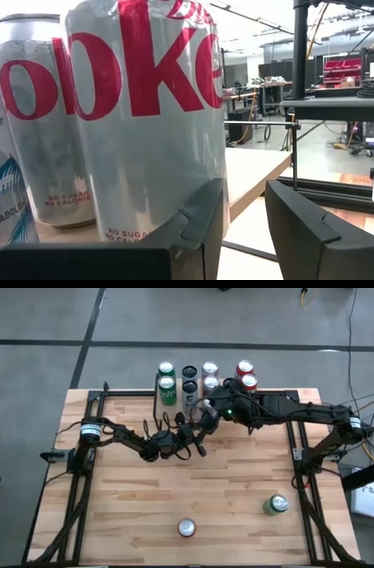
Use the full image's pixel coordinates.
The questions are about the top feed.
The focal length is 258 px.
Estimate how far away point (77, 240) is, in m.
0.14
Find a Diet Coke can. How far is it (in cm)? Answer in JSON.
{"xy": [148, 119], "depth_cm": 9.7}
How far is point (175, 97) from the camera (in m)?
0.10
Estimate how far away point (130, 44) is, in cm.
9.0
